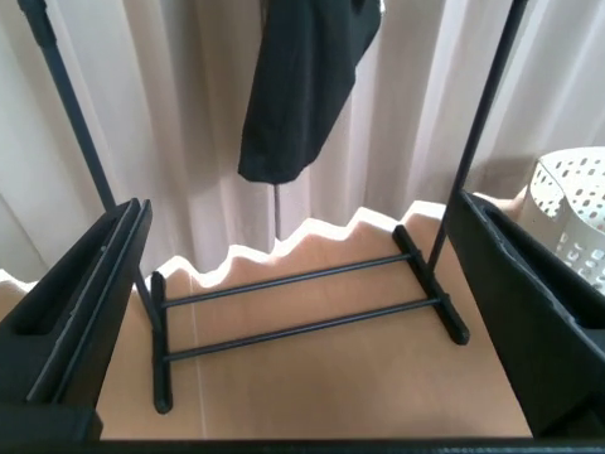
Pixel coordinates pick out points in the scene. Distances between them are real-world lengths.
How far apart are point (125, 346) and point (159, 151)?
517 millimetres

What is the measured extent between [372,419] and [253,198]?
23.86 inches

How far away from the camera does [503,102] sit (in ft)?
3.771

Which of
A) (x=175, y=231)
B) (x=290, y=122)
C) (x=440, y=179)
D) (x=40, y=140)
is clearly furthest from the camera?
(x=440, y=179)

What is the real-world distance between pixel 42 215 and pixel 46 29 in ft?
2.122

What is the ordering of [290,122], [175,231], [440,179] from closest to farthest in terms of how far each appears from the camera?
[290,122]
[175,231]
[440,179]

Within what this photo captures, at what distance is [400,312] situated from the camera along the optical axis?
1132 mm

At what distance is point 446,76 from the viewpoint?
3.564ft

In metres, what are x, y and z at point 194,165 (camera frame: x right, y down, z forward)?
(-0.265, -0.150, 0.993)

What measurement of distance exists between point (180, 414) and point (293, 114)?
0.765 metres

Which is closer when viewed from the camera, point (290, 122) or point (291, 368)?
point (290, 122)

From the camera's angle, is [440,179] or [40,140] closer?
[40,140]

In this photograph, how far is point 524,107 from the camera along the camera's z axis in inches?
47.46

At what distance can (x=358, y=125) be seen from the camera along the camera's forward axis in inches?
42.62

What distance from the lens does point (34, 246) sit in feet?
3.749

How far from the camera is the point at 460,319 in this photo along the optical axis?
1091mm

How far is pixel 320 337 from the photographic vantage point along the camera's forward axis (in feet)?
3.542

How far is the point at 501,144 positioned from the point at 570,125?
0.196 m

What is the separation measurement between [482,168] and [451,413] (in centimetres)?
73.5

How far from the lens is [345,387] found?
3.227 feet

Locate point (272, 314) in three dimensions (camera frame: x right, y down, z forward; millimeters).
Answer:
(-83, 238, 1125)

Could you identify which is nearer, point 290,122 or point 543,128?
point 290,122

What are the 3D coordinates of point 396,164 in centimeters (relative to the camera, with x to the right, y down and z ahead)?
(26.4, -17.8, 120.3)
